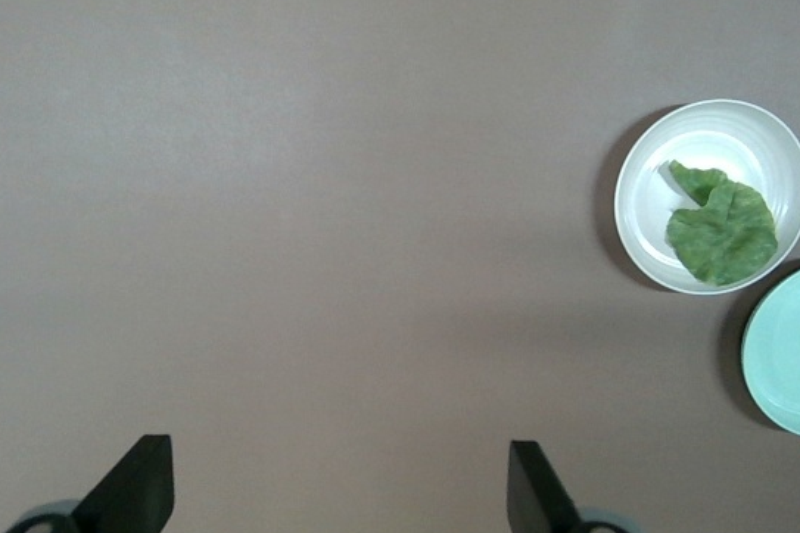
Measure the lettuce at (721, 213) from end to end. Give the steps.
True size ≈ 12.0 cm
Edges: (721, 171), (721, 286)
Size in the image = 286 - 171 = 115 px
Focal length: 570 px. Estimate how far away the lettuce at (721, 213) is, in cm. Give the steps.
Distance from the camera = focal length · true size / size in the image = 570 · 12.0 / 115 = 59.5 cm
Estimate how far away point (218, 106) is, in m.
0.588
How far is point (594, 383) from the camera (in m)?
0.628
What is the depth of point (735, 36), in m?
0.571
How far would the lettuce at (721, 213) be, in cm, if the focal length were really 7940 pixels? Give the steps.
Distance from the camera = focal length · true size / size in the image = 7940 · 12.0 / 115 = 828.5 cm
